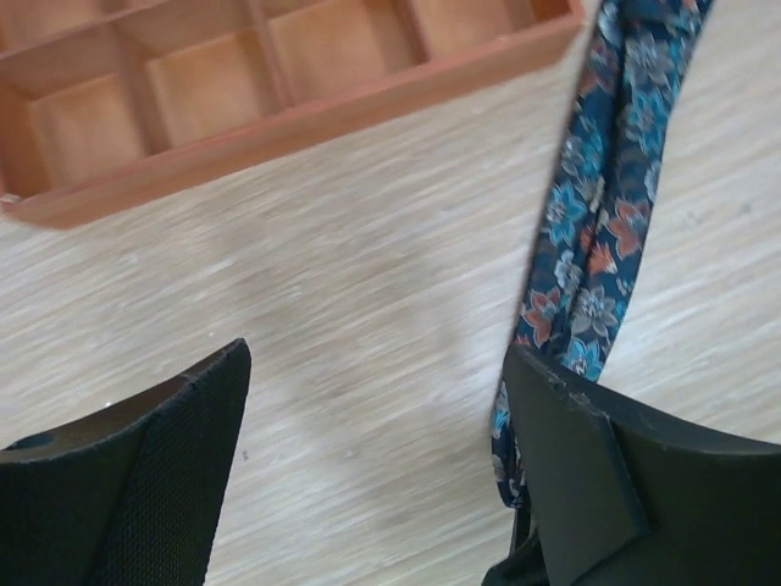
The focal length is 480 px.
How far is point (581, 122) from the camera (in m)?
0.300
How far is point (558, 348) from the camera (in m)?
0.294
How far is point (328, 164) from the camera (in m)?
0.310
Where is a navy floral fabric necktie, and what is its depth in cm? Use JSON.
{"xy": [590, 243], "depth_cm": 30.0}
